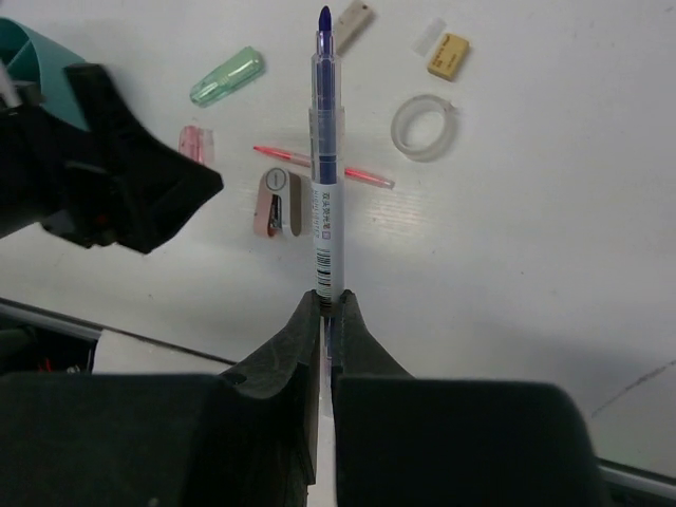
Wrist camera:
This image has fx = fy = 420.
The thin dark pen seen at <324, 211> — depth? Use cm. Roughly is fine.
Close to 13 centimeters.

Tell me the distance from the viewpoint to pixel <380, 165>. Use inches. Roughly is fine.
Close to 15 inches.

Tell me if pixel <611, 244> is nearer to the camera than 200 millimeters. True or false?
False

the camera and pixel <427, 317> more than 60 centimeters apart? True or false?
False

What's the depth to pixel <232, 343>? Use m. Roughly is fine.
Estimated at 0.42 meters.

